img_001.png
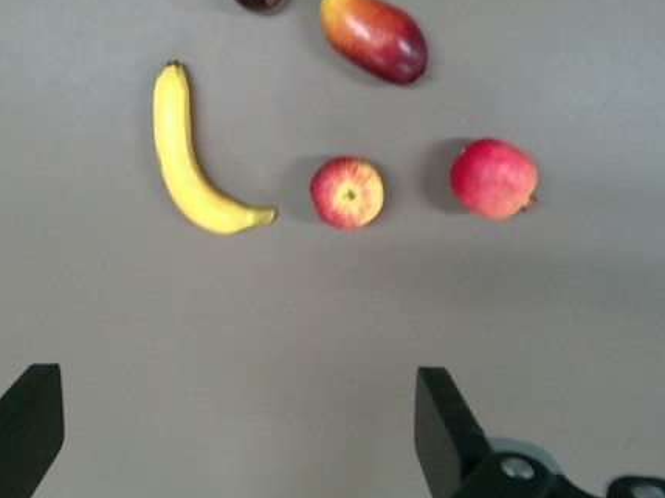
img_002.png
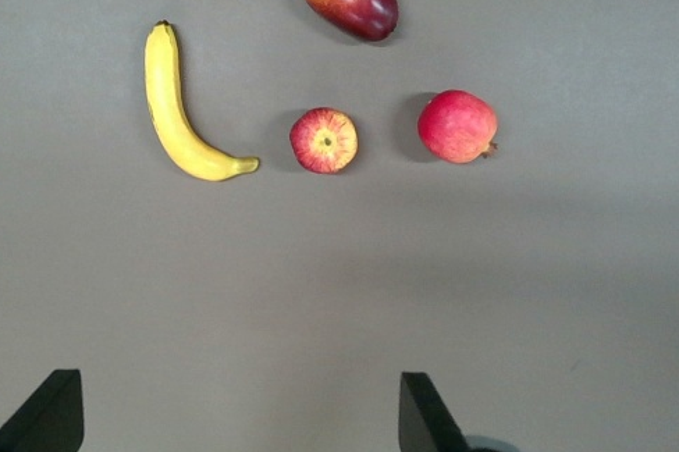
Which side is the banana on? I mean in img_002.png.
left

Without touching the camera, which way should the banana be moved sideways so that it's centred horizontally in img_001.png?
right

